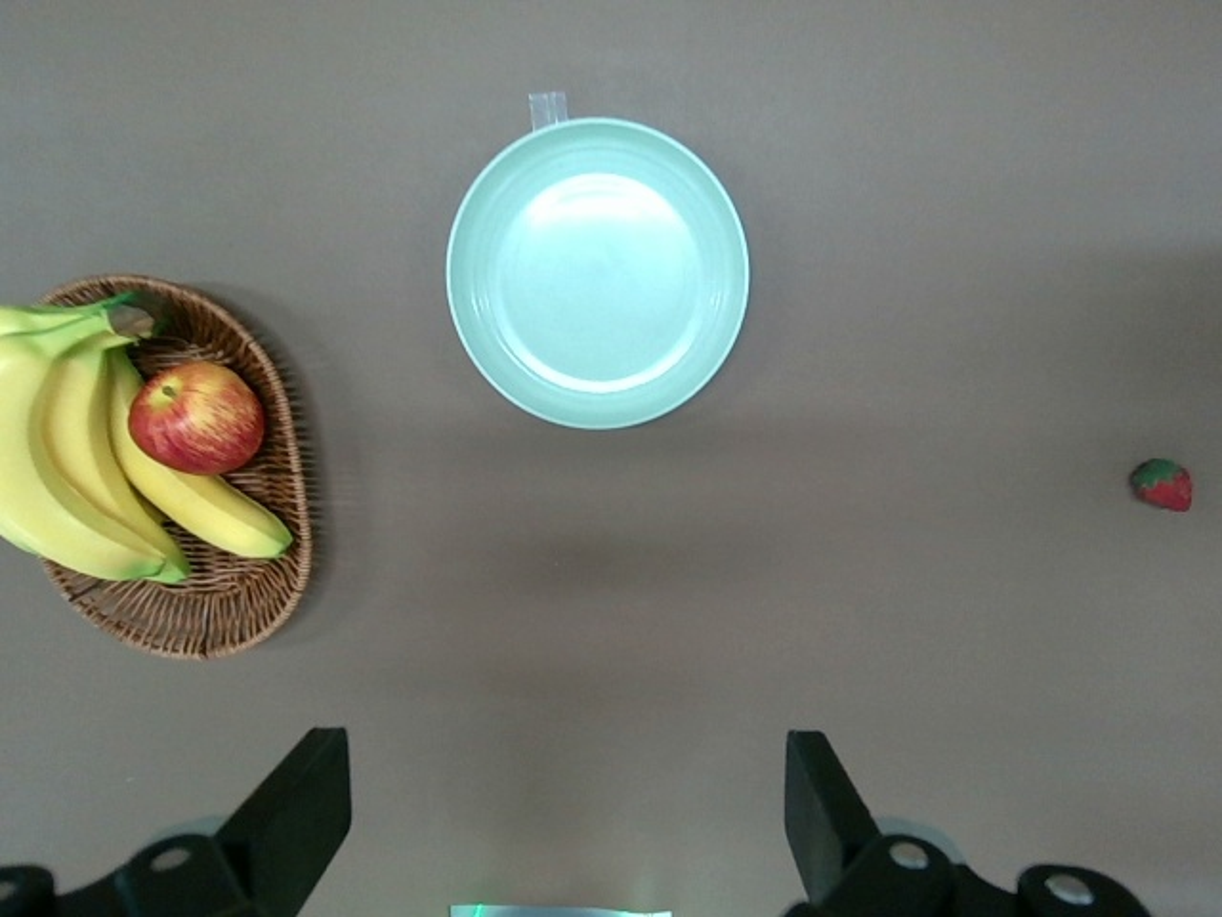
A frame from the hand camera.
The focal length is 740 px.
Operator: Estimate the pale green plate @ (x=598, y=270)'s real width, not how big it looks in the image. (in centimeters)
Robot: 20.0 centimeters
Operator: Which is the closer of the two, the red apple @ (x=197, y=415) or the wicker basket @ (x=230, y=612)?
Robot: the red apple
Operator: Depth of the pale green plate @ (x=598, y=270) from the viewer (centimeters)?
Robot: 49.9 centimeters
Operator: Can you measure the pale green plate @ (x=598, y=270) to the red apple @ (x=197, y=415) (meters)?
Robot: 0.275 meters
